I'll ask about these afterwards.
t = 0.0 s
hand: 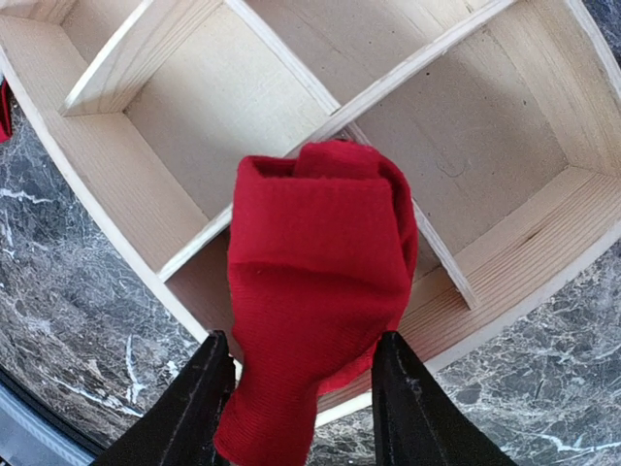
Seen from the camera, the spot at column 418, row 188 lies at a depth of 127 millimetres.
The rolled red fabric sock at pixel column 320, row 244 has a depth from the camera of 72 millimetres.
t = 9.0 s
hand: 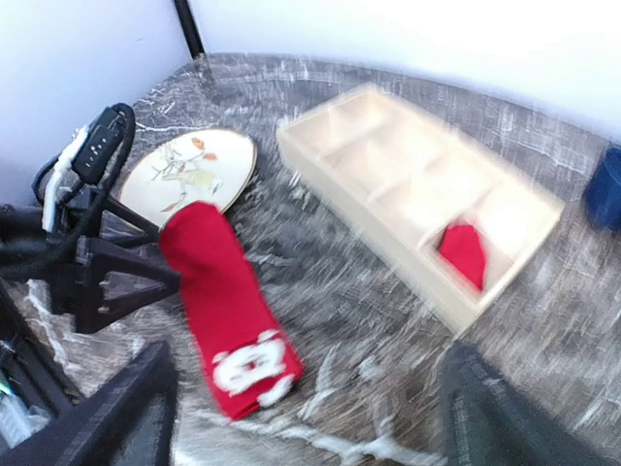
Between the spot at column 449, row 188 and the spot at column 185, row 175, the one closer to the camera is the spot at column 449, row 188.
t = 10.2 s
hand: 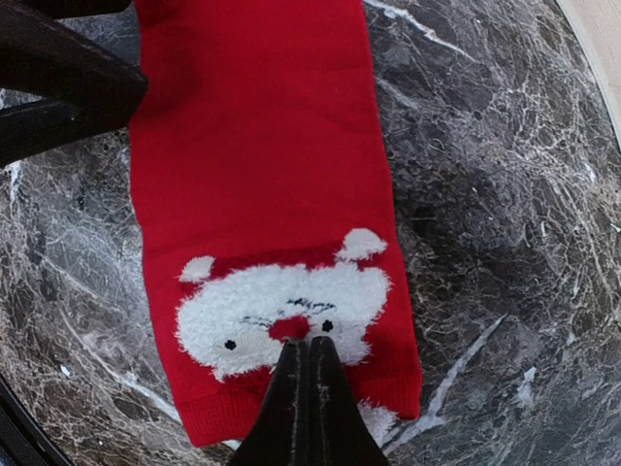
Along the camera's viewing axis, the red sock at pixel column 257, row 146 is 95 millimetres out.
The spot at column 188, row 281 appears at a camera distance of 94 millimetres.
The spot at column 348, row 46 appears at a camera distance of 93 millimetres.
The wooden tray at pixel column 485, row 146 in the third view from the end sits 117 millimetres from the camera.
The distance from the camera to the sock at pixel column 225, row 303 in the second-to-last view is 313 millimetres.
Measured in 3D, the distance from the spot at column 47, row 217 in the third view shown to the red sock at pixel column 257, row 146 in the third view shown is 89 millimetres.
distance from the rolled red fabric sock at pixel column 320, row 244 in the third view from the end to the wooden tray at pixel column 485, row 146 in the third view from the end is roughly 92 millimetres
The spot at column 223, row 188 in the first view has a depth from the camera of 140 millimetres.
